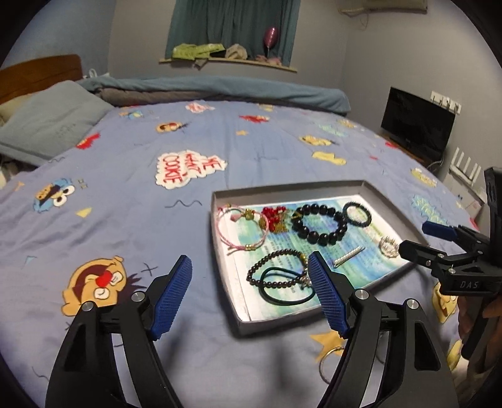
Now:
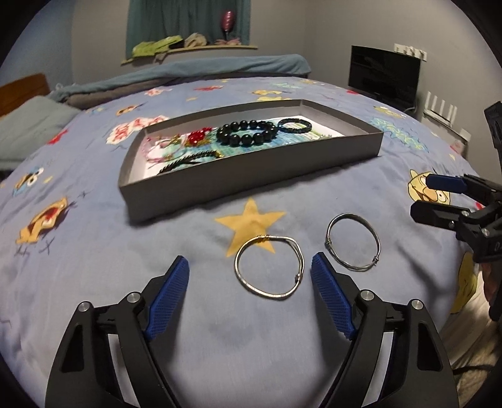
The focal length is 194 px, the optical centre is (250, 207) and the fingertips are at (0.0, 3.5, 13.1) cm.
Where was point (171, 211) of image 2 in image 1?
[275, 329]
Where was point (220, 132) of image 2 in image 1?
[294, 217]
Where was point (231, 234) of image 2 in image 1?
[321, 348]
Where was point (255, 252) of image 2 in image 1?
[333, 358]
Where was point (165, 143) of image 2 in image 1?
[236, 214]
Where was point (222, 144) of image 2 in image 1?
[299, 235]
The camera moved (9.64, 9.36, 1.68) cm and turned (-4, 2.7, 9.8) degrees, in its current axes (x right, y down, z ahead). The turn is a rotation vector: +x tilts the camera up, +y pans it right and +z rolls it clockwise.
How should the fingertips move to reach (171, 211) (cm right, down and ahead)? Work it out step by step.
Match in image 1: (275, 329)
Lens distortion: too large to triangulate
Depth ≈ 14.7 cm
Right of the camera ≈ -6.4 cm
Down from the camera ≈ 0.3 cm
Offset = (right, down, depth) − fingertips = (-6.4, 0.3, 14.7) − (0.0, 3.5, 13.1) = (-6.4, -3.2, 1.6) cm
If I closed now, would that point be between the fingertips? no
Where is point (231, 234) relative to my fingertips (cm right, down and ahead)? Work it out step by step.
Match in image 1: (321, 348)
Lens distortion: too large to triangulate
Depth ≈ 13.7 cm
Right of the camera = (x − centre x) × depth ÷ focal length = (231 − 250) × 13.7 ÷ 194 = -1.3 cm
Down from the camera = (y − centre y) × depth ÷ focal length = (234 − 207) × 13.7 ÷ 194 = 1.9 cm
Offset = (right, down, depth) − fingertips = (-1.3, 1.9, 13.7) − (0.0, 3.5, 13.1) = (-1.3, -1.6, 0.6) cm
If I closed now, would that point be between the fingertips? maybe
